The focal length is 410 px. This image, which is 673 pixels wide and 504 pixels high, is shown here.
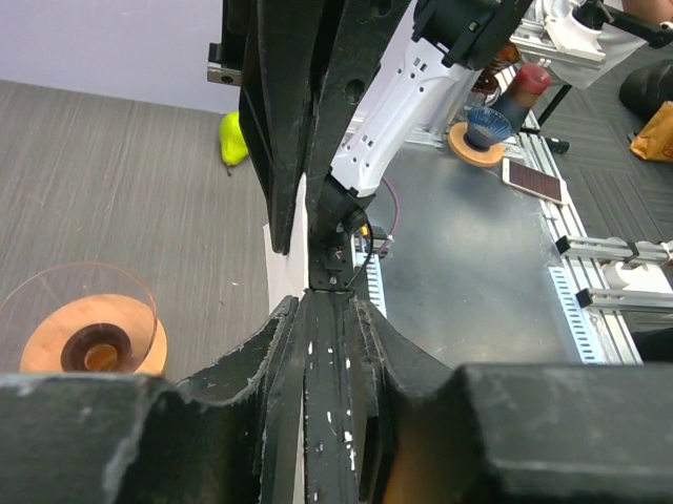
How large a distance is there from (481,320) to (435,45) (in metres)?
0.424

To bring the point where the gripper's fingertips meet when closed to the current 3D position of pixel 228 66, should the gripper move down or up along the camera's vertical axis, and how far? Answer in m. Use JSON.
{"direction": "up", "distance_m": 0.110}

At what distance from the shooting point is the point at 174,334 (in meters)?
0.540

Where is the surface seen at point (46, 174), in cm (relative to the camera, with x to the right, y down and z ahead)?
(-43.7, -12.0, 61.4)

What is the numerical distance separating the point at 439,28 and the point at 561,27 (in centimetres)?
101.9

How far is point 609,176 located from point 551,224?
79.47 inches

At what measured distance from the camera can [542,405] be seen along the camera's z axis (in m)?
0.033

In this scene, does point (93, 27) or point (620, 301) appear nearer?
point (93, 27)

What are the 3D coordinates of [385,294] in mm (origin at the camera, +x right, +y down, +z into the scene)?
(75, 64, 651)

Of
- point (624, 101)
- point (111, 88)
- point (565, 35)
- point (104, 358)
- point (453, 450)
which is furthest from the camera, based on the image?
point (624, 101)

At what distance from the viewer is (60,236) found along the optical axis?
0.571 metres

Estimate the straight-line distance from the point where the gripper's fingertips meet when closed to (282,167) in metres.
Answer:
0.063

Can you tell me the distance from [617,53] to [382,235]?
3.609 feet

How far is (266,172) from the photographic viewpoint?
0.673 ft

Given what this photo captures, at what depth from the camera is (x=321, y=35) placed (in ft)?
0.494

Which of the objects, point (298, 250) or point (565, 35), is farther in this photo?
point (565, 35)

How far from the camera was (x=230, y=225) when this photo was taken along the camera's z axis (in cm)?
64.8

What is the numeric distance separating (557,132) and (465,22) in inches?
98.27

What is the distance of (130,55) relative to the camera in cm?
68.6

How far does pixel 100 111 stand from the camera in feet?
2.303

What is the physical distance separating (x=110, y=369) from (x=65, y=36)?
0.579 metres

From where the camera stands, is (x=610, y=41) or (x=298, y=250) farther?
(x=610, y=41)

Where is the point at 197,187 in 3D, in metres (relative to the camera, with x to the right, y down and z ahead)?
(-0.228, -0.108, 0.669)

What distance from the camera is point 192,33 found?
2.187 ft

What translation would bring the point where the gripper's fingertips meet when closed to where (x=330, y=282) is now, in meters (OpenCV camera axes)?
(-0.007, 0.025, 0.477)

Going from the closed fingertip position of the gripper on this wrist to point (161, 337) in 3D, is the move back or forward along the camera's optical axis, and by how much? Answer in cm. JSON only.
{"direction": "forward", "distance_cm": 24.7}

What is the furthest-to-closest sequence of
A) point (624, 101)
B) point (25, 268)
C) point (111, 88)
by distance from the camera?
point (624, 101)
point (111, 88)
point (25, 268)
